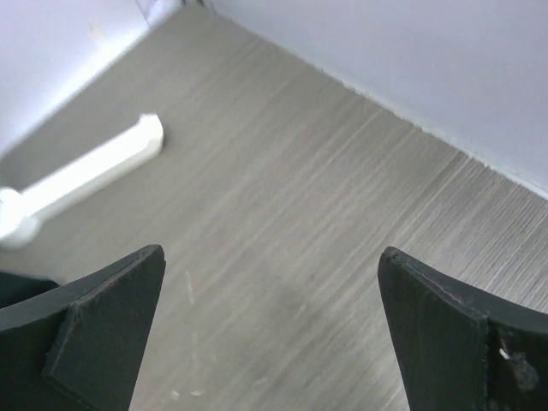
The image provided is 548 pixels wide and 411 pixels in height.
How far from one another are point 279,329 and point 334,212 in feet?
0.338

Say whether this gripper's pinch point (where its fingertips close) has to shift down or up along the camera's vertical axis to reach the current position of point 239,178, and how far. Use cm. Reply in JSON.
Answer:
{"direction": "up", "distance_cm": 4.5}

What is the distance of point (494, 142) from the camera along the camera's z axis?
294 millimetres

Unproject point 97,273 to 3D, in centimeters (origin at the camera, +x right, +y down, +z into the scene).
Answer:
(-5.3, 2.0, 11.0)

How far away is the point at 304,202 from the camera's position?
318 mm

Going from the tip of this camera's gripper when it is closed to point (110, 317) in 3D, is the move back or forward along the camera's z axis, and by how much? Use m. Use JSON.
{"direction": "back", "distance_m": 0.047}

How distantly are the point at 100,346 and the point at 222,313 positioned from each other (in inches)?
7.97

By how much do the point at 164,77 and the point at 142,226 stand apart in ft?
0.624

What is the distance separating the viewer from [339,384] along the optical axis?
9.88 inches

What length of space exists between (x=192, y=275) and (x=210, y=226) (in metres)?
0.046

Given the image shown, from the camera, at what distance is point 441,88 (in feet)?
0.998

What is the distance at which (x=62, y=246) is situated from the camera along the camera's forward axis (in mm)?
361

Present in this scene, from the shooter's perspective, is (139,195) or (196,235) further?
(139,195)

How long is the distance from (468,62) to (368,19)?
9.1cm

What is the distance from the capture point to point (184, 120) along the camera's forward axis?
396 mm

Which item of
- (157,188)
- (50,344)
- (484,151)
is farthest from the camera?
(157,188)

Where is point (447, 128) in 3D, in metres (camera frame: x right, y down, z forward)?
(0.149, -0.066, 0.316)

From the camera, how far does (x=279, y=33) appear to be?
0.413 meters

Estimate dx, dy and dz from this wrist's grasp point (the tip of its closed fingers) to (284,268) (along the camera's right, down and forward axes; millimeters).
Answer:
(11, 31, 148)

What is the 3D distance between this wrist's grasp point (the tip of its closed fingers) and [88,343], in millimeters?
74

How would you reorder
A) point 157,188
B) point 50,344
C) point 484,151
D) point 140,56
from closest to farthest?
1. point 50,344
2. point 484,151
3. point 157,188
4. point 140,56

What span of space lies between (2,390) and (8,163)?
471 millimetres

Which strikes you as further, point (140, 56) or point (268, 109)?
point (140, 56)

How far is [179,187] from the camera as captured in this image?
35.8 centimetres

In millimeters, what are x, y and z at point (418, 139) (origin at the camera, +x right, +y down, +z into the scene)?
(124, -56, 318)

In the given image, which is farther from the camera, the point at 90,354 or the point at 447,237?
the point at 447,237

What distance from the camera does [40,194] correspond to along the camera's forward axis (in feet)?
1.221
